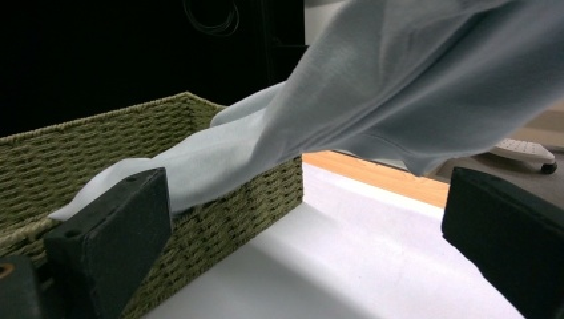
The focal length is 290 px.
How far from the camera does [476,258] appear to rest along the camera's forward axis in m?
0.08

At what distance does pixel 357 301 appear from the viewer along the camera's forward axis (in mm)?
244

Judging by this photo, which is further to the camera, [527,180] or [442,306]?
[527,180]

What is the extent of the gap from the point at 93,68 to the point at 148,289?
1042mm

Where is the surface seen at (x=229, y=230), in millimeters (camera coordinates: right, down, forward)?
(-53, 73, 295)

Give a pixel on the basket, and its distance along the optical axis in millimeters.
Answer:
[220, 219], 282 millimeters

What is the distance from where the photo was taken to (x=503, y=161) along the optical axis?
5.126 feet

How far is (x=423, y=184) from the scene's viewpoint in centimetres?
42.9

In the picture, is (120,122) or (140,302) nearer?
(140,302)

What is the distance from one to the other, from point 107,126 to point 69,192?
0.10 meters

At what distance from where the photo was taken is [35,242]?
0.587 feet

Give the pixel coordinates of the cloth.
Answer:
(399, 85)

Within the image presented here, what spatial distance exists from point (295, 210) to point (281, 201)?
0.03 m

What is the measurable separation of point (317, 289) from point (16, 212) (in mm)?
390

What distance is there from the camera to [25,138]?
0.35m

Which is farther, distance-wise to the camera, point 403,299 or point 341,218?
point 341,218

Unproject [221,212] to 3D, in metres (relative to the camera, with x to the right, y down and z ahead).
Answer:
(-0.058, 0.051, 0.281)

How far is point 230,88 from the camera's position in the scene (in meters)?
1.45

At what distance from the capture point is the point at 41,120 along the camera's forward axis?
37.36 inches
